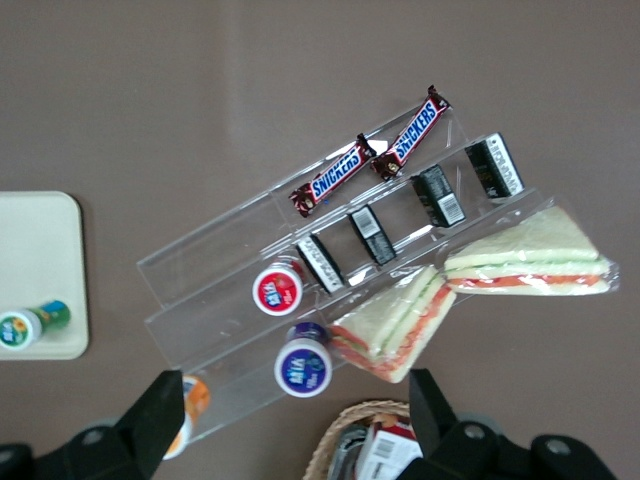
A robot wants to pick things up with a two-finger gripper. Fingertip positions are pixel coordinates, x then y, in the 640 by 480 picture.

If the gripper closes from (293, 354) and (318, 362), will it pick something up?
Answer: No

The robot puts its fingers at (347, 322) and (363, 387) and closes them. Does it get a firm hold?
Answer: No

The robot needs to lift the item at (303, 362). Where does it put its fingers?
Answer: [[270, 351], [340, 365]]

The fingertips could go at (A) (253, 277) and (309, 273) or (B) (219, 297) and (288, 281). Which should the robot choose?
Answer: A

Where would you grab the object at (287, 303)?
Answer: [[254, 302], [310, 271]]

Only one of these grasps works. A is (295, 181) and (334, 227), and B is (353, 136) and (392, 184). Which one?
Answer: B

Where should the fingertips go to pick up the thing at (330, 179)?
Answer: [[355, 134], [389, 185]]

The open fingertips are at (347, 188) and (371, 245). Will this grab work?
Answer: No

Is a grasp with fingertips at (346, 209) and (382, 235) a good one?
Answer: No

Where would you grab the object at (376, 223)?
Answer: [[353, 243], [387, 223]]

